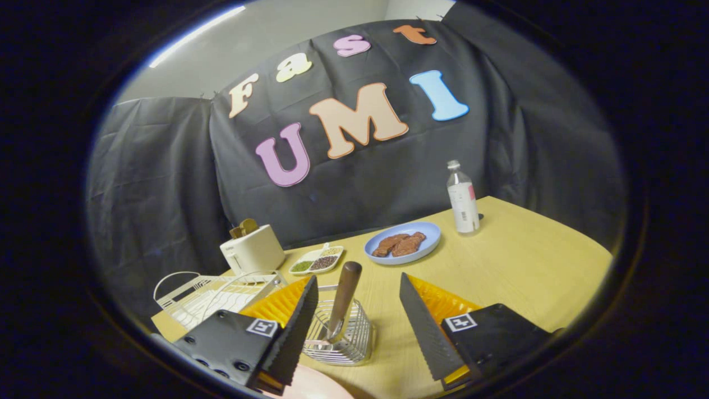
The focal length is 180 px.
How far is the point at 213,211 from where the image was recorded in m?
0.825

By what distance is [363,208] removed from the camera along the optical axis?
2.522 ft

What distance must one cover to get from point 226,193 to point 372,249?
0.943 m

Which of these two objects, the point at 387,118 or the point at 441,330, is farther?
the point at 387,118

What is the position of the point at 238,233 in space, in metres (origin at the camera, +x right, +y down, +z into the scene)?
(-0.395, 0.125, 0.523)

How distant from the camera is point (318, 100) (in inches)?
28.60

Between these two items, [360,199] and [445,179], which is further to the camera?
[360,199]

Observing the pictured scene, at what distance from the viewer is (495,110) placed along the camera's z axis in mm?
482

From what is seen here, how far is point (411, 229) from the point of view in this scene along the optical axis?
0.492 metres

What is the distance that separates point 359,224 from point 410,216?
22.1 centimetres

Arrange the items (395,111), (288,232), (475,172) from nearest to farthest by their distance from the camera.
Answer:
(475,172)
(395,111)
(288,232)

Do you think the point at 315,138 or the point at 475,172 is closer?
the point at 475,172

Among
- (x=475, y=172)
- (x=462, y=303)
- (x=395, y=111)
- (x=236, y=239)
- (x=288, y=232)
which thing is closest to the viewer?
(x=462, y=303)

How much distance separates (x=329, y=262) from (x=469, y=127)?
72.1 centimetres

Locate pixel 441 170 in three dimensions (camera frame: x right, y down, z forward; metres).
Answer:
(0.328, -0.130, 0.633)

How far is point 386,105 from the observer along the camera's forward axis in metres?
0.659

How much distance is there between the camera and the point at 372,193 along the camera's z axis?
0.748m

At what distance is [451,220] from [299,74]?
106.1 centimetres

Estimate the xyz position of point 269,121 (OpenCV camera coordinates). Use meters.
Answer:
(-0.445, -0.472, 0.808)

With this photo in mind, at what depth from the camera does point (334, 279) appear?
374mm

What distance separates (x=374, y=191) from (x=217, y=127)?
112.3 centimetres

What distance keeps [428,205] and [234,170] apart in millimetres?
1022

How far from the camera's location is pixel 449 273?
262 millimetres
